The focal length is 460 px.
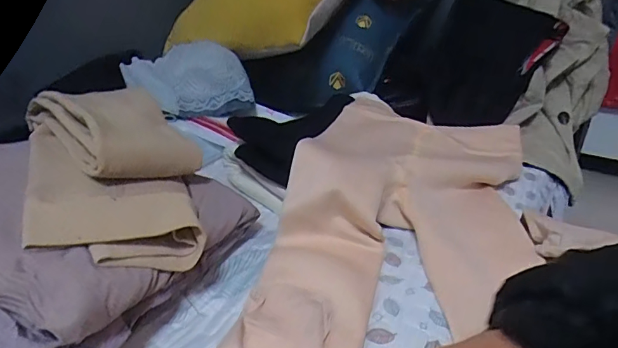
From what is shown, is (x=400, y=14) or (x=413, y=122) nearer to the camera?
(x=413, y=122)

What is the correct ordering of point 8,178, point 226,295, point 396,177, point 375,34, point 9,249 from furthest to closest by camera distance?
point 375,34 → point 396,177 → point 226,295 → point 8,178 → point 9,249

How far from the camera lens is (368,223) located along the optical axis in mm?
489

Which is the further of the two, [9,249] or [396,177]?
[396,177]

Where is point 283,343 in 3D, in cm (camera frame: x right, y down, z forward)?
(-2.0, 13.6, 37.1)

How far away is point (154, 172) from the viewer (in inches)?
17.37

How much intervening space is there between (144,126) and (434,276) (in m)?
0.34

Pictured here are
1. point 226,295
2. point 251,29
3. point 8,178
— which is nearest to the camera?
point 8,178

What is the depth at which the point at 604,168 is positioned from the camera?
1.44m

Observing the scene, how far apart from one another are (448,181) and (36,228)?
439 millimetres

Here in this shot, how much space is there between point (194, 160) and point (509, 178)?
41.5 centimetres

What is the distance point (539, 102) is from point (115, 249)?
726mm

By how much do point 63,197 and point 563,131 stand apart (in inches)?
30.93

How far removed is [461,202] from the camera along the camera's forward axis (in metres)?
0.55

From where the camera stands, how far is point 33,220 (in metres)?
0.36

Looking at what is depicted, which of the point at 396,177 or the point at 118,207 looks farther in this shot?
the point at 396,177

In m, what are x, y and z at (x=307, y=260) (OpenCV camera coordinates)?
(-0.002, 0.087, 0.464)

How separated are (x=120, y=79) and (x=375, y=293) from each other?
505mm

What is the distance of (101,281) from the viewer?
13.32 inches

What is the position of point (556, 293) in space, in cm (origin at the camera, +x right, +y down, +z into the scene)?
(13.8, 6.6, 25.6)

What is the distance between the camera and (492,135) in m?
0.67

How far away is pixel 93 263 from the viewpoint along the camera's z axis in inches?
13.85

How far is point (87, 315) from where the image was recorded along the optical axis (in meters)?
0.31
